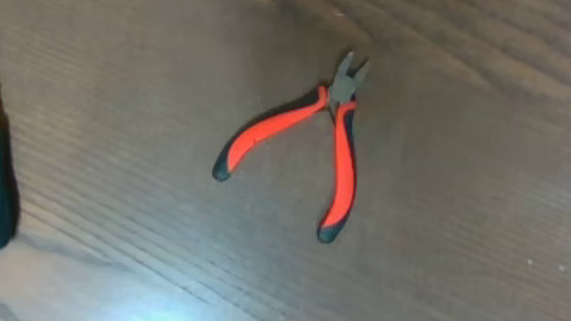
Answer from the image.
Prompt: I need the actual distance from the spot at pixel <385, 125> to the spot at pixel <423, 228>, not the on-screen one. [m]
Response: It's about 0.064 m.

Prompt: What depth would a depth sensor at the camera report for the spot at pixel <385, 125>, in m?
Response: 0.344 m, roughly.

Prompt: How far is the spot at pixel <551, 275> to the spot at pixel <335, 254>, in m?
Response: That's roughly 0.122 m.

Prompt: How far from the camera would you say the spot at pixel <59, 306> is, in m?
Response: Depth: 0.328 m.

